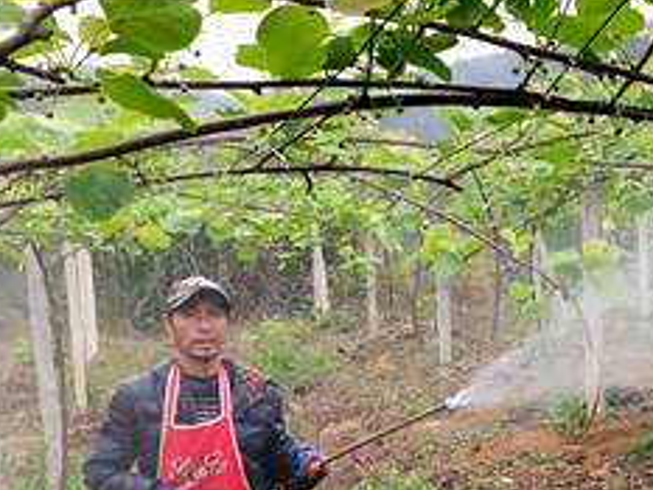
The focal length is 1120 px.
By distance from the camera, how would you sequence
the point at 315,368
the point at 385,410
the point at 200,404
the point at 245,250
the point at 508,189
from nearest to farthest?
1. the point at 200,404
2. the point at 508,189
3. the point at 245,250
4. the point at 385,410
5. the point at 315,368

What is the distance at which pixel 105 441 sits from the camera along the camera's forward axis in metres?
3.70

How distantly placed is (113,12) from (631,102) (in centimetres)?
60

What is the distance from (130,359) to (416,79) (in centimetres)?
1437

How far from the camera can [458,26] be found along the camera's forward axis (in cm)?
100

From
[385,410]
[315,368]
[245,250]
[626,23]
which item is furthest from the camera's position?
[315,368]

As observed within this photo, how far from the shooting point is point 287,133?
4.66 feet

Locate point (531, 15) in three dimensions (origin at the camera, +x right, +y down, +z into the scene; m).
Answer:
(0.19, -0.21, 1.02)

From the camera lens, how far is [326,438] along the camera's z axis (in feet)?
32.8

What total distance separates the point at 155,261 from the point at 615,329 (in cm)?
756

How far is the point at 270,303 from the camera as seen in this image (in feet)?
63.3

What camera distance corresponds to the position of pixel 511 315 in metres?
17.6

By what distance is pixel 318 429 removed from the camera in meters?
10.5

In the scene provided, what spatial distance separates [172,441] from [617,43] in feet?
9.19

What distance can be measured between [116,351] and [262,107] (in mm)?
14839

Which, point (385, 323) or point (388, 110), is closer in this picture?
point (388, 110)

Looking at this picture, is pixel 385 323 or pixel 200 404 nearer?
pixel 200 404

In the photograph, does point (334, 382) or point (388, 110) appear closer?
point (388, 110)

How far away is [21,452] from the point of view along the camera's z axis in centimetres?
1073

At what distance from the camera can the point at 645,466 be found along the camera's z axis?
6522 millimetres

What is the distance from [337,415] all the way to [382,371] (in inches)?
78.7

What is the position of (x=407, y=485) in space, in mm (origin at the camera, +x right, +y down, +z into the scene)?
(491, 1461, 6667)

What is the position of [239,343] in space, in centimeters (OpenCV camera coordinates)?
(-125, 144, 1644)
